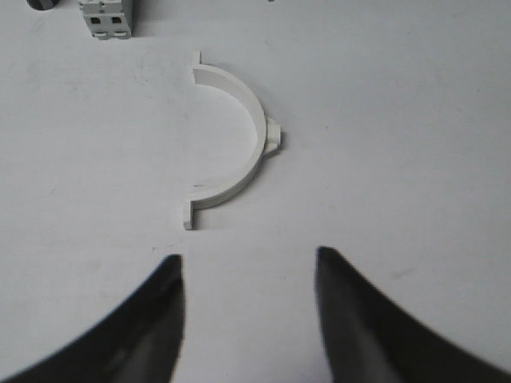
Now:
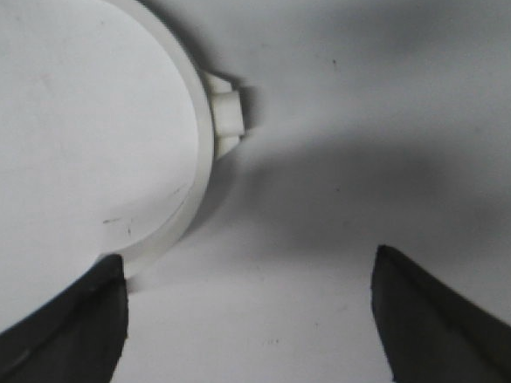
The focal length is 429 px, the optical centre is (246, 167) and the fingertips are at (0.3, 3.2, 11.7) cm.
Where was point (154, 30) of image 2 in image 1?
[245, 99]
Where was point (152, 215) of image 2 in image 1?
[221, 185]
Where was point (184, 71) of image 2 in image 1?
[257, 115]
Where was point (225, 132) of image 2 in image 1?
[270, 139]
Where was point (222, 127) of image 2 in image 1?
[270, 137]
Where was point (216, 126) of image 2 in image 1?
[267, 135]
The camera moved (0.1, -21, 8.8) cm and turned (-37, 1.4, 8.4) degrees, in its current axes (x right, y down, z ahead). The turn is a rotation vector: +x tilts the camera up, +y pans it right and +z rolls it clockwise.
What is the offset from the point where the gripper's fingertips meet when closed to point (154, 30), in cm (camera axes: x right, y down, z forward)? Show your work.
Match in image 1: (245, 99)
Lens distortion: small
Without the rotation = (245, 99) rotated by (37, -1.4, -8.4) degrees = (191, -274)
Disparity in y = -274 − 30 = -304 px
Pixels from centre = -274 − 167 = -441 px
Depth = (focal length × move down − pixels from centre × move ahead) ÷ disparity = (429 × (-21) − (-441) × 8.8) ÷ (-304) = (-9009 − (-3880.8)) ÷ (-304) = -5128.2 ÷ (-304) = 16.9 cm
Right of the camera = (x − centre x) × depth ÷ focal length = (154 − 246) × 16.9 ÷ 429 = -3.6 cm
Down from the camera = (y − centre y) × depth ÷ focal length = (30 − 167) × 16.9 ÷ 429 = -5.4 cm
Offset = (right, down, depth) − fingertips = (-3.6, -5.4, 16.9) − (0.3, 3.2, 11.7) = (-3.9, -8.6, 5.2) cm
Would the fingertips close on that exact spot? no
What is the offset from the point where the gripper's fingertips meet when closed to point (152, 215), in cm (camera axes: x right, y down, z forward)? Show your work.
Match in image 1: (221, 185)
Lens distortion: small
Without the rotation = (221, 185) rotated by (37, -1.4, -8.4) degrees = (183, -122)
Disparity in y = -122 − 215 = -337 px
Pixels from centre = -122 − 167 = -289 px
Depth = (focal length × move down − pixels from centre × move ahead) ÷ disparity = (429 × (-21) − (-289) × 8.8) ÷ (-337) = (-9009 − (-2543.2)) ÷ (-337) = -6465.8 ÷ (-337) = 19.2 cm
Right of the camera = (x − centre x) × depth ÷ focal length = (152 − 246) × 19.2 ÷ 429 = -4.2 cm
Down from the camera = (y − centre y) × depth ÷ focal length = (215 − 167) × 19.2 ÷ 429 = 2.1 cm
Offset = (right, down, depth) − fingertips = (-4.2, 2.1, 19.2) − (0.3, 3.2, 11.7) = (-4.5, -1.1, 7.5) cm
Would the fingertips close on that exact spot? no
